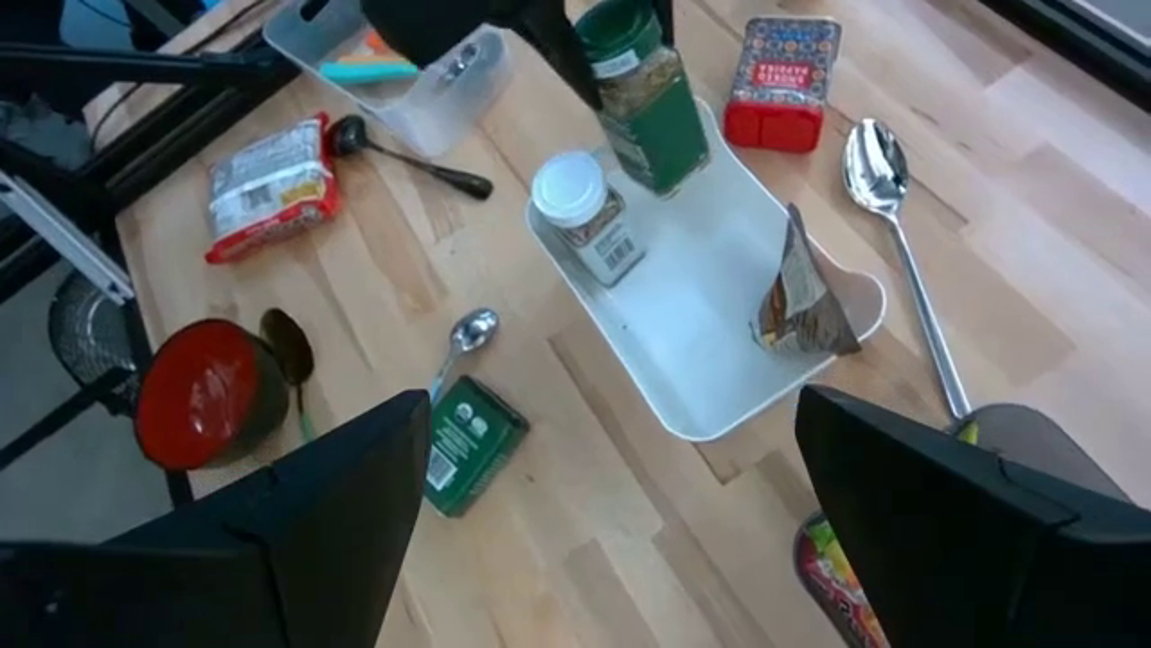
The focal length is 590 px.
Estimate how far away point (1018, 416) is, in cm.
26.9
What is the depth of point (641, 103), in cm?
29.7
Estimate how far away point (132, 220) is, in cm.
61.0
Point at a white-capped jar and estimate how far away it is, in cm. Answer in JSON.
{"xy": [585, 206], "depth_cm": 33.6}
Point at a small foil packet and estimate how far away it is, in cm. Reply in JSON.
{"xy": [804, 308], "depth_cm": 32.3}
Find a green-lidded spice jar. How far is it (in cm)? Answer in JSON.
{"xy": [641, 81], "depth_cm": 29.0}
